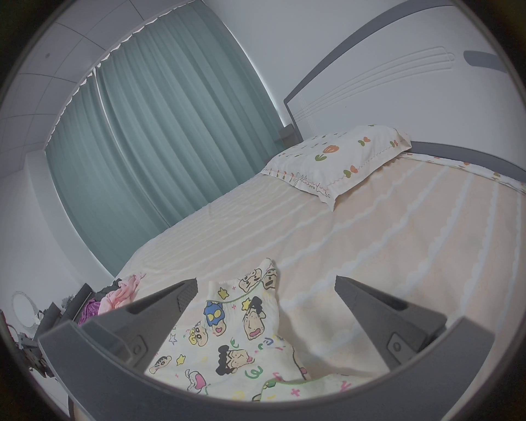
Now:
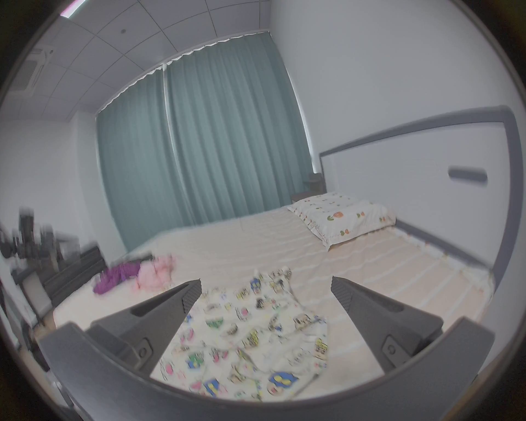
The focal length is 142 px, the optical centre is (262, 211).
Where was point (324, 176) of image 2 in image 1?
[296, 125]
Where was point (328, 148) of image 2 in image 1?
[292, 88]
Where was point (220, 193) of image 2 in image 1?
[184, 182]
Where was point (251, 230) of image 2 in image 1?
[220, 213]
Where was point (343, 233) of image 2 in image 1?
[348, 173]
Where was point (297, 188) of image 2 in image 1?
[270, 150]
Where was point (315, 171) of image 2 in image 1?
[284, 124]
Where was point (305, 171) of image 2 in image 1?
[273, 129]
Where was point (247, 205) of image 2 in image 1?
[217, 186]
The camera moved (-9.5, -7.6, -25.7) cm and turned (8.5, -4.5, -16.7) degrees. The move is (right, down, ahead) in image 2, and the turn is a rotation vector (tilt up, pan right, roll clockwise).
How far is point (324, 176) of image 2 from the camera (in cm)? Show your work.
Match in image 1: (296, 125)
Lens distortion: too large to triangulate
Depth by eye ~ 137.4 cm
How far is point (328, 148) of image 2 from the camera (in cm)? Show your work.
Match in image 1: (292, 88)
Lens distortion: too large to triangulate
Depth by eye ~ 120.3 cm
